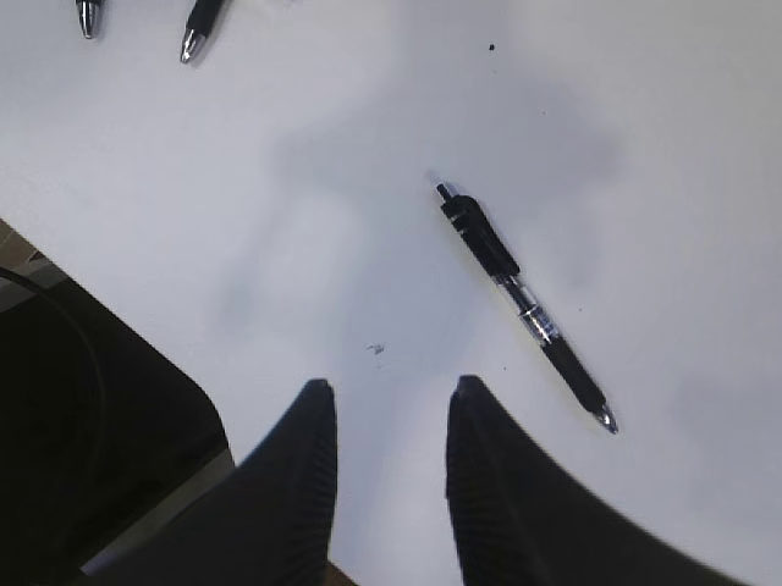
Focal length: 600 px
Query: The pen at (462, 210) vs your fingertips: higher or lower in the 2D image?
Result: higher
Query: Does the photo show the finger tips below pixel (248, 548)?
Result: no
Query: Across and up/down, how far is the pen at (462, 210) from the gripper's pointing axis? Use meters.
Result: 0.040 meters right, 0.020 meters down
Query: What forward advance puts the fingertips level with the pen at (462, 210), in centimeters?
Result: 17.5 centimeters
